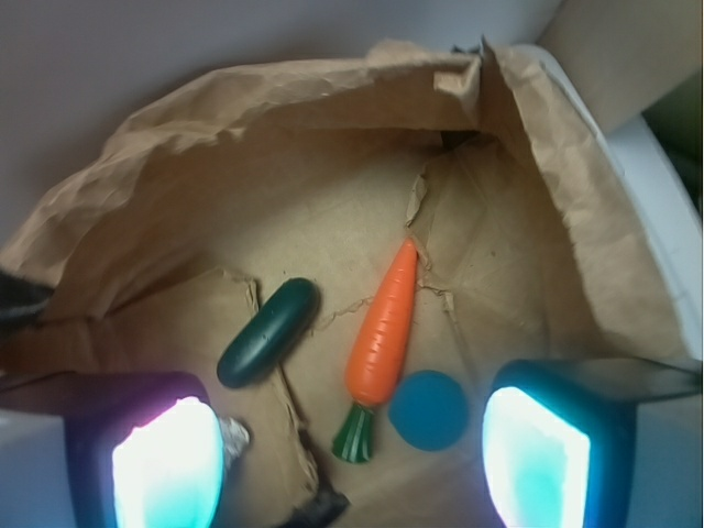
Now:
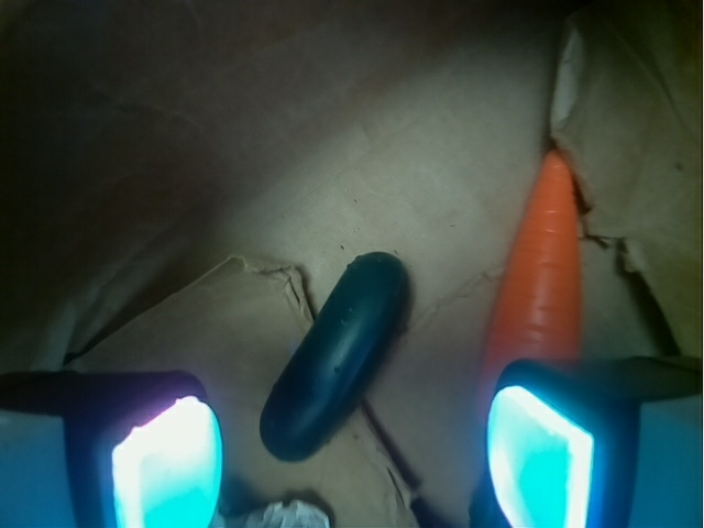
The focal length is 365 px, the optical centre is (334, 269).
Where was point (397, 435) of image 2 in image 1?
[299, 389]
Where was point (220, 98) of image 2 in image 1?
[226, 182]
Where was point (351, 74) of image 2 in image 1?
[302, 175]
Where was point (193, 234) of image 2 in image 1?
[197, 250]
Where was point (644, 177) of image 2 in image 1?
[466, 257]
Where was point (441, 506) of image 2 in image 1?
[319, 439]
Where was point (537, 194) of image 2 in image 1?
[396, 258]
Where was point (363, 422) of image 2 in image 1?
[278, 376]
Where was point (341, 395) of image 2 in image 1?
[265, 353]
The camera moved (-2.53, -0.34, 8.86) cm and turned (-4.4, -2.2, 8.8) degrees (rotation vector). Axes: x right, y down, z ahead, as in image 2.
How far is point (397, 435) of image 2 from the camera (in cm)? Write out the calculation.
Same point in image 1: (299, 389)
Lens distortion: small
With the camera's turn undone = (299, 389) rotated by (4.4, 2.2, -8.8) degrees = (330, 361)
Disparity in y = 361 - 435 = -74 px
Pixels from centre = 361 - 269 = 92 px
Depth = (focal length · move down - pixels from centre · move ahead) / disparity = (365 · (-0.34) - 92 · 8.86) / (-74) = (-124.1 - 815.12) / (-74) = -939.22 / (-74) = 12.7 cm
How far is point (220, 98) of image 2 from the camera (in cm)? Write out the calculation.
Same point in image 1: (226, 182)
Lens distortion: small
With the camera's turn undone = (226, 182) rotated by (4.4, 2.2, -8.8) degrees = (225, 170)
Disparity in y = 170 - 98 = 72 px
Pixels from centre = 170 - 269 = -99 px
Depth = (focal length · move down - pixels from centre · move ahead) / disparity = (365 · (-0.34) - (-99) · 8.86) / 72 = (-124.1 - (-877.14)) / 72 = 753.04 / 72 = 10.5 cm
